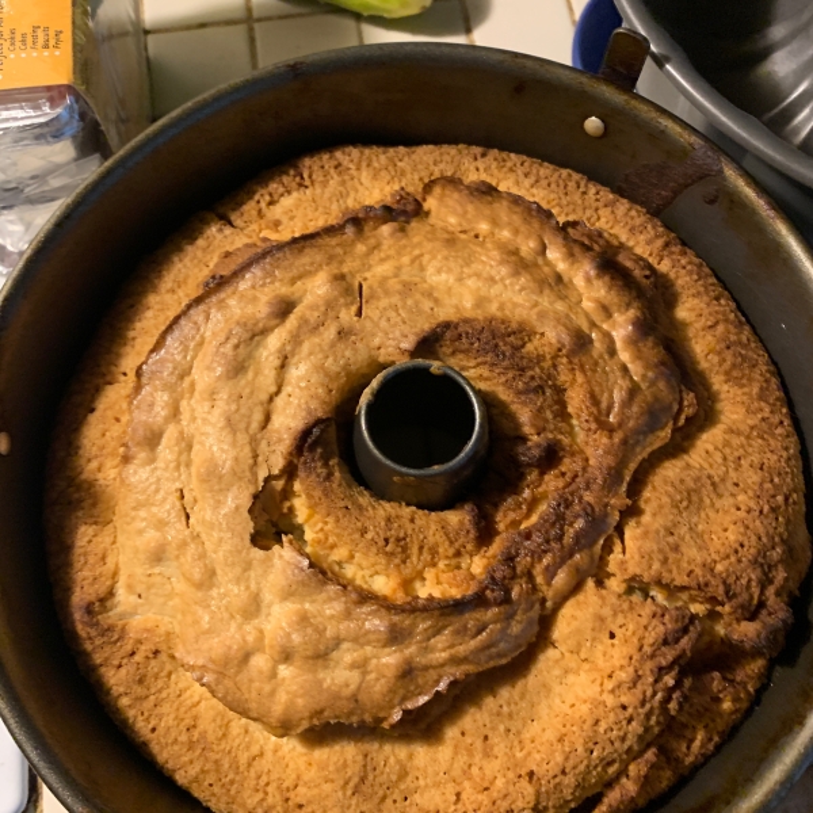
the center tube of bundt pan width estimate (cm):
4
